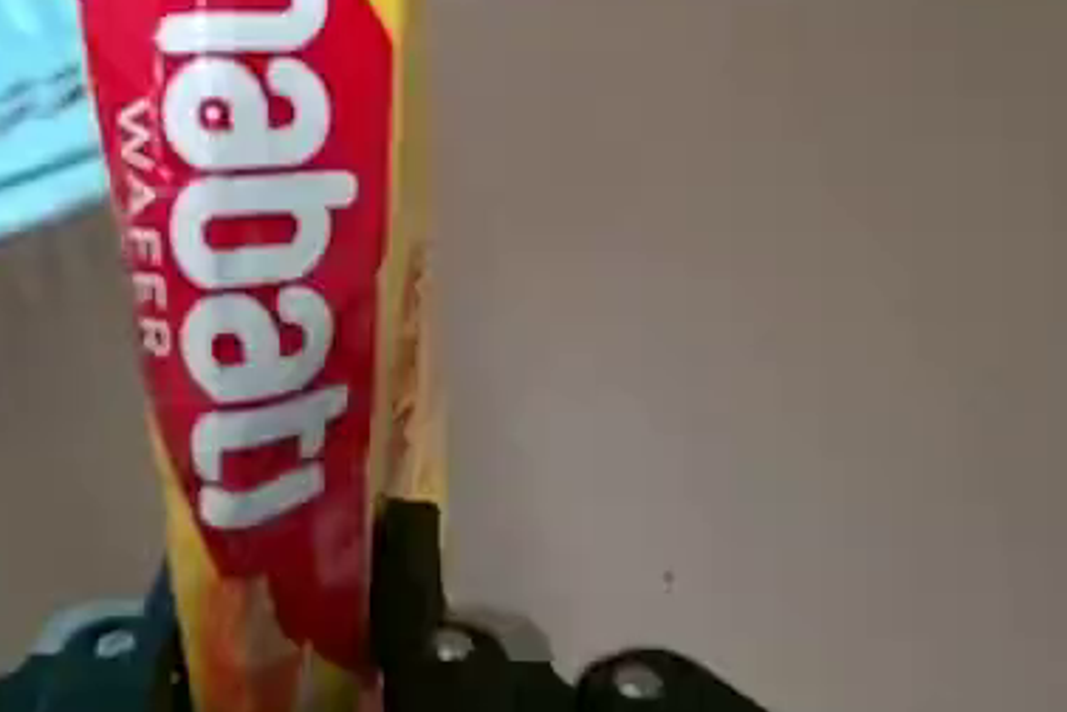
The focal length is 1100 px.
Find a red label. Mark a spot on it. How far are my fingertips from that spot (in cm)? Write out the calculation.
Where the fingertips would meet: pixel (316, 557), depth ≈ 15.6 cm
Red label: pixel (235, 43), depth ≈ 8.2 cm
Forward = object depth − fingertip depth = 8.2 − 15.6 = -7.4 cm
Right of the fingertips ≈ -0.2 cm
Down from the fingertips ≈ -6.3 cm
Distance = √(forward² + right² + down²) = √((-7.4)² + (-0.2)² + (-6.3)²) = 9.7 cm
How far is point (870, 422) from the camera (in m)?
0.47
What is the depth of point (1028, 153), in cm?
44.3
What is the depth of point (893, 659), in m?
0.49
